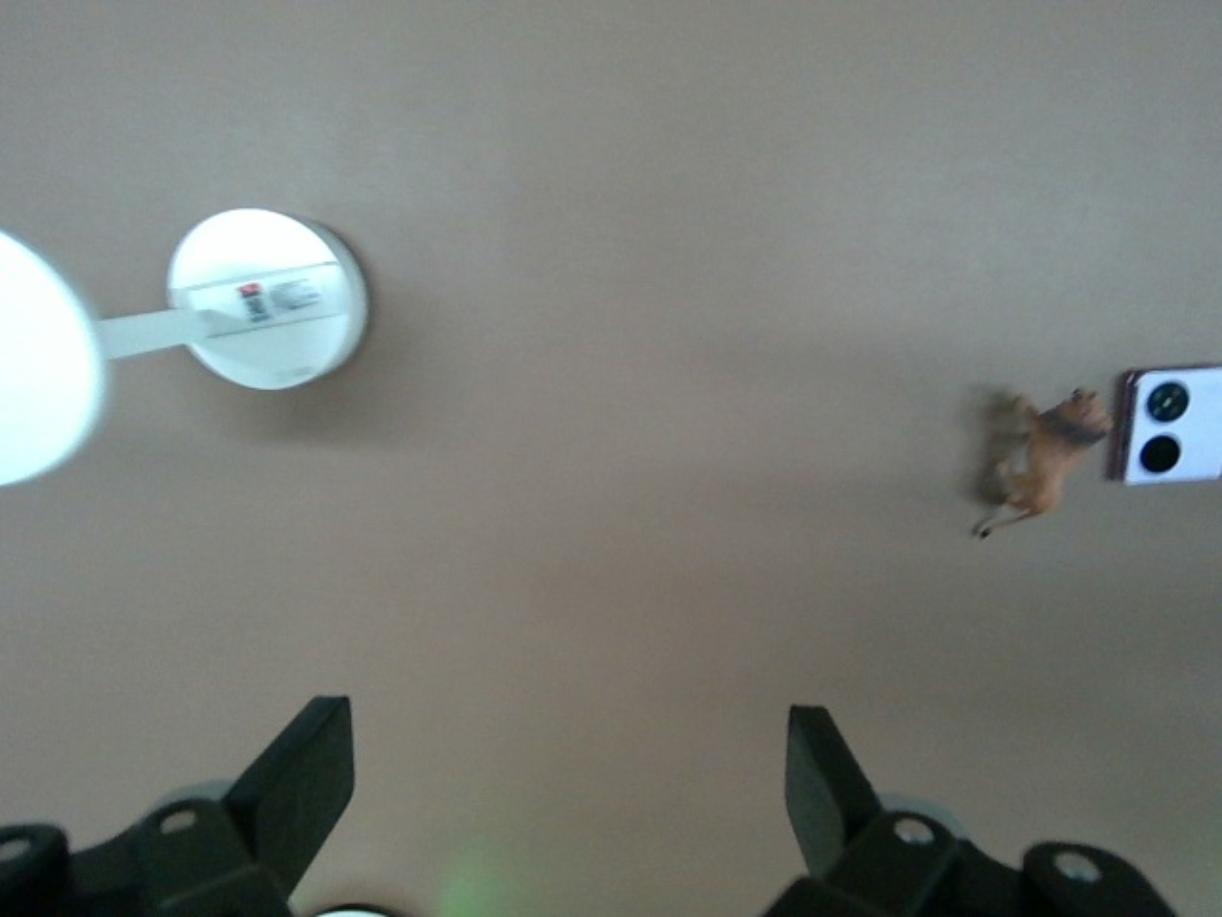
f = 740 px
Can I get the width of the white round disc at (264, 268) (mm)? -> 127 millimeters
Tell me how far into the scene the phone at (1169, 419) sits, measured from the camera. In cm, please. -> 54.1 centimeters
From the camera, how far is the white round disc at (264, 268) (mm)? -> 486 millimeters
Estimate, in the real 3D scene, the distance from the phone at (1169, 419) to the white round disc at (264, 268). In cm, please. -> 65.0 centimeters
